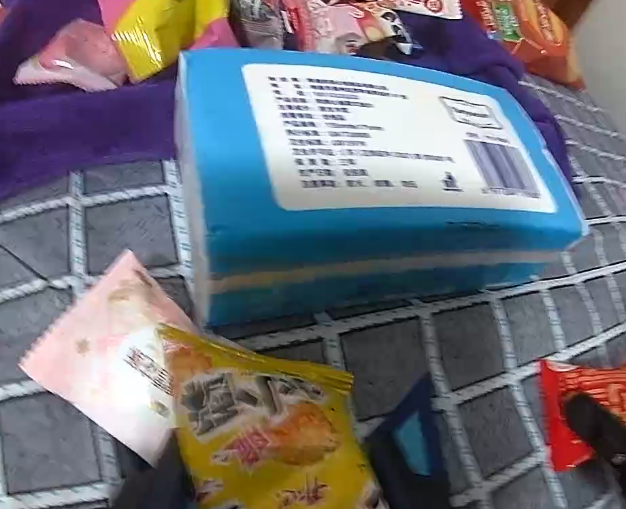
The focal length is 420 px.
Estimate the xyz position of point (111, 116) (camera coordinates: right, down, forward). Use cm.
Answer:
(-7.9, -6.0, 15.0)

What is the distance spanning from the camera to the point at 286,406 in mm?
100

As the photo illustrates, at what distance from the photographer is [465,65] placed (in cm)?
28.6

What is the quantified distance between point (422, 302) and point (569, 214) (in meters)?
0.075

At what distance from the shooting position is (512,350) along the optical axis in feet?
0.574

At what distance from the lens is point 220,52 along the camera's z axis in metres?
0.136

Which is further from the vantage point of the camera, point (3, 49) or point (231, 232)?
point (3, 49)

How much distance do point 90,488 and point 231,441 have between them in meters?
0.057

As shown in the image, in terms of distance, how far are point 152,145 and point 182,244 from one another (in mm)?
49

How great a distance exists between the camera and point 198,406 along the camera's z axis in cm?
9.7

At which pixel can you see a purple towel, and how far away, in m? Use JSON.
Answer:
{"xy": [17, 133], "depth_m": 0.134}

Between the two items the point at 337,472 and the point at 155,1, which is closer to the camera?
the point at 337,472

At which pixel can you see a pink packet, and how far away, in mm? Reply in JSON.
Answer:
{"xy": [99, 364], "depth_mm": 114}

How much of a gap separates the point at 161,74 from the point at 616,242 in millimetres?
310

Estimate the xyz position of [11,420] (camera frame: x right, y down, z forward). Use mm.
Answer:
(-100, 51, 104)

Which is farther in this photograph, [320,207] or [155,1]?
[155,1]

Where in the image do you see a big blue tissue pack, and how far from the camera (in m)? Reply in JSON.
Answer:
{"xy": [357, 201], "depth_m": 0.116}

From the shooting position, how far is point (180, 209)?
166 mm

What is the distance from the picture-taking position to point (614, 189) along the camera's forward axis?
300 mm

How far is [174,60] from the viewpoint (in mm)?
165
